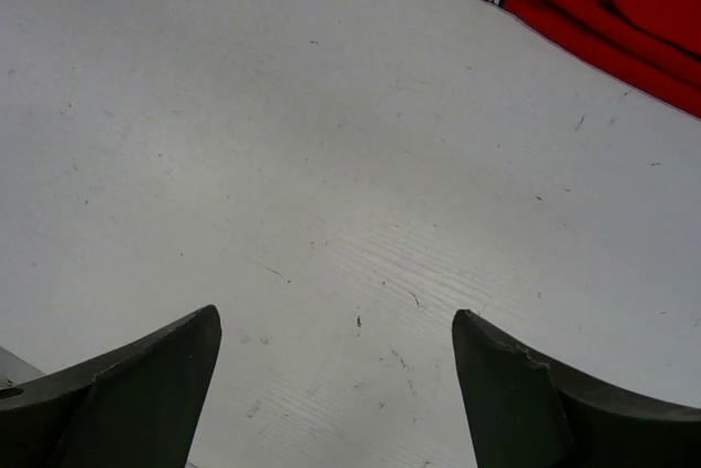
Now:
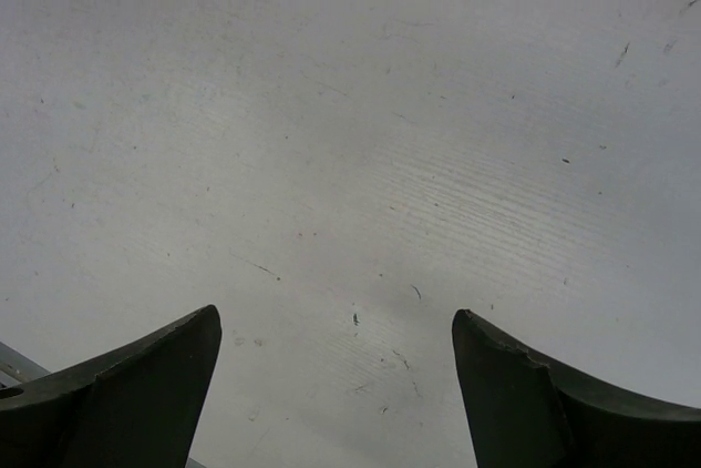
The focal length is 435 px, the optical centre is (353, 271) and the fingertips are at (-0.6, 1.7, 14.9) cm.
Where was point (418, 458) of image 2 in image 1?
[410, 453]
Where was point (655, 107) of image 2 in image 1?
[604, 163]
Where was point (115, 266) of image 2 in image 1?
[124, 262]
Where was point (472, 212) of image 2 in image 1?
[464, 233]
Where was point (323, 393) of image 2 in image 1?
[324, 390]
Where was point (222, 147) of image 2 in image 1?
[246, 162]
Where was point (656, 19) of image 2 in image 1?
[602, 100]
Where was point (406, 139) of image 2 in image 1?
[412, 170]
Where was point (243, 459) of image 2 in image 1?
[238, 458]
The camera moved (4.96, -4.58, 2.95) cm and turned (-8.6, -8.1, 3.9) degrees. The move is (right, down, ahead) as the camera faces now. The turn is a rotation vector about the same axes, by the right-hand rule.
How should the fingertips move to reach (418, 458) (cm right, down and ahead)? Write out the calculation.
Match in image 1: (410, 453)
Lens distortion: small
Without the rotation = (410, 453) rotated by (8.6, 8.1, -3.9) degrees = (480, 378)
Parallax in y = 378 − 458 = -80 px
Pixels from centre = 378 − 271 = 107 px
Depth = (focal length × move down − pixels from centre × move ahead) / parallax = (435 × (-4.58) − 107 × 2.95) / (-80) = (-1992.3 − 315.65) / (-80) = -2307.95 / (-80) = 28.8 cm
Right of the camera = (x − centre x) × depth / focal length = (418 − 353) × 28.8 / 435 = 4.3 cm
Down from the camera = (y − centre y) × depth / focal length = (458 − 271) × 28.8 / 435 = 12.4 cm
From the fingertips = (right, down, depth) − fingertips = (4.3, 12.4, 28.8) − (-0.6, 1.7, 14.9) = (4.9, 10.7, 13.9) cm
Between the fingers? no
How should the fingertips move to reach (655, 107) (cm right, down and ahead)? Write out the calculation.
Match in image 1: (604, 163)
Lens distortion: small
Without the rotation = (604, 163) rotated by (8.6, 8.1, -3.9) degrees = (700, 53)
Parallax in y = 53 − 107 = -54 px
Pixels from centre = 53 − 271 = -218 px
Depth = (focal length × move down − pixels from centre × move ahead) / parallax = (435 × (-4.58) − (-218) × 2.95) / (-54) = (-1992.3 − (-643.1)) / (-54) = -1349.2 / (-54) = 25.0 cm
Right of the camera ≈ 17.6 cm
Down from the camera ≈ -9.6 cm
From the fingertips = (right, down, depth) − fingertips = (17.6, -9.6, 25.0) − (-0.6, 1.7, 14.9) = (18.2, -11.3, 10.1) cm
Between the fingers? no
